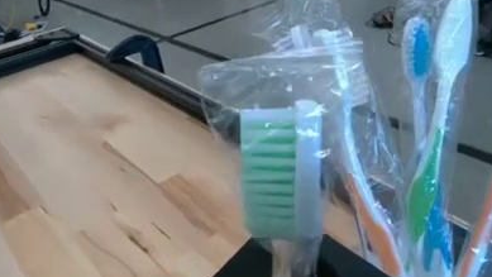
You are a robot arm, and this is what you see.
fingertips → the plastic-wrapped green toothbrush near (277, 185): 3.2 centimeters.
